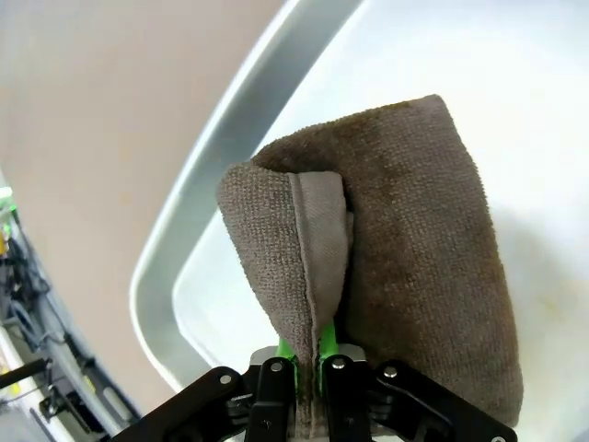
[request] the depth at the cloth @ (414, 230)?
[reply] The depth is 111 mm.
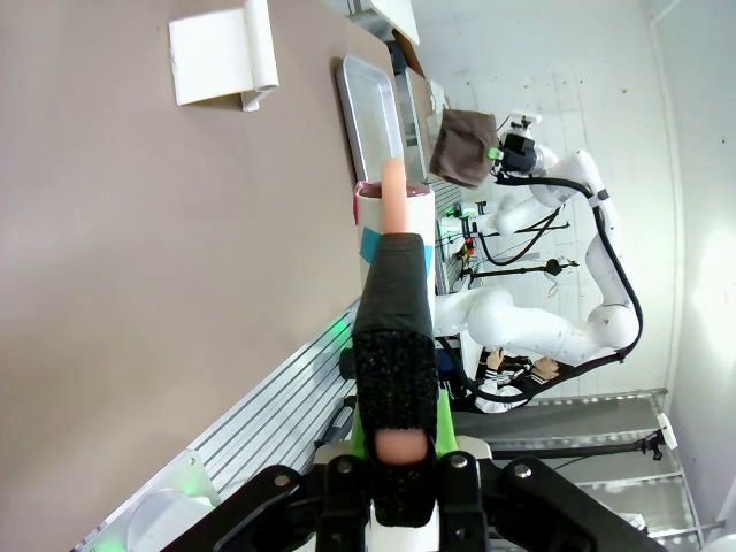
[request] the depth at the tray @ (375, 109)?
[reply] The depth is 919 mm.
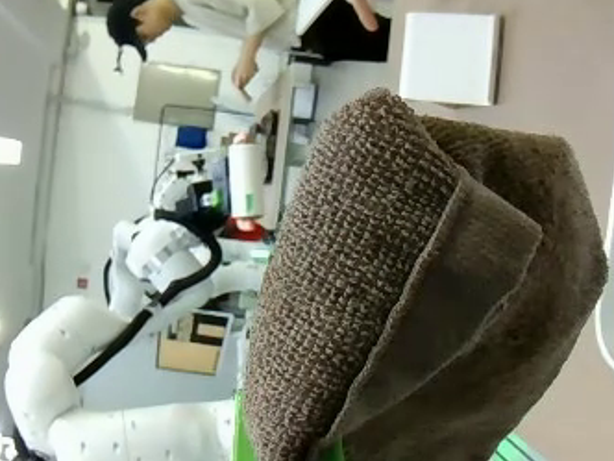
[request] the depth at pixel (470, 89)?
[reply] The depth is 770 mm.
